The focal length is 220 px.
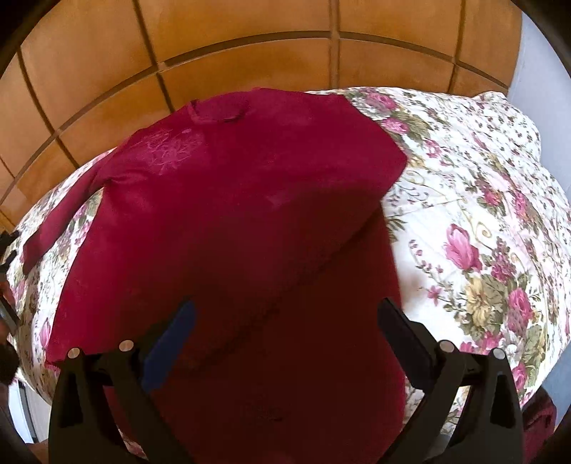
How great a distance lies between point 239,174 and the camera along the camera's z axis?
0.817ft

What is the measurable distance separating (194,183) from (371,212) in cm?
20.8

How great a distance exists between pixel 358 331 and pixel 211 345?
4.68 inches

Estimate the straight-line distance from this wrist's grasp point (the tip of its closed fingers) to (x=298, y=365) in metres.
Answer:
0.062

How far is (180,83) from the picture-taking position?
0.363m

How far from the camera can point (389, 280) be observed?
181 mm

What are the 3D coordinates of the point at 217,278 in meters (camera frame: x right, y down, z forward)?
(-0.060, 0.034, 0.186)

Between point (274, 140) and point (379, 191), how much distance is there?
0.510ft

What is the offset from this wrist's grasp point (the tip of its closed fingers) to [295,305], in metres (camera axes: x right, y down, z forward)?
(0.006, 0.018, 0.051)

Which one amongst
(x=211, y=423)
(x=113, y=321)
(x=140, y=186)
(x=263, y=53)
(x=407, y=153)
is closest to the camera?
(x=211, y=423)

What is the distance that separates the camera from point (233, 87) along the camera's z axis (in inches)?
16.09

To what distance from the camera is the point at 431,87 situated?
424mm

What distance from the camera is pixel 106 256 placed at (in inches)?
7.84

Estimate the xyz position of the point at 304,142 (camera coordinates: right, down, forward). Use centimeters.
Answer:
(2.3, -12.9, 27.3)

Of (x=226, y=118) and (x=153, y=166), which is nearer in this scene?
(x=153, y=166)

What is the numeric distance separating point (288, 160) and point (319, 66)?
340mm

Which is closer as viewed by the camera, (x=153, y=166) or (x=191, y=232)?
(x=191, y=232)

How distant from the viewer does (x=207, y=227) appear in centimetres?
21.1

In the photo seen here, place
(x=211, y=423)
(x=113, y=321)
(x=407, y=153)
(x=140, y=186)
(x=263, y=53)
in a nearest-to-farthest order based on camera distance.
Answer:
(x=211, y=423), (x=113, y=321), (x=140, y=186), (x=407, y=153), (x=263, y=53)

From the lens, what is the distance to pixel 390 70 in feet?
1.294

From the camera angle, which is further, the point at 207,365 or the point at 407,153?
the point at 407,153

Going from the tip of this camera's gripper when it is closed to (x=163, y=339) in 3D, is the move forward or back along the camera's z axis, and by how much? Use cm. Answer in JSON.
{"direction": "back", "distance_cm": 5.7}

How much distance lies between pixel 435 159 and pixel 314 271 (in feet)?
0.924

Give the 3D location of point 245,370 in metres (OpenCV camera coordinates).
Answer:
(-0.032, 0.102, 0.149)

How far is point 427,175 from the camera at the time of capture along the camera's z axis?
264mm

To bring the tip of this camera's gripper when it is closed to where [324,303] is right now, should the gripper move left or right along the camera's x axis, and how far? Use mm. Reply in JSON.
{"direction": "right", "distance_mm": 30}

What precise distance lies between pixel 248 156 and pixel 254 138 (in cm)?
4.2
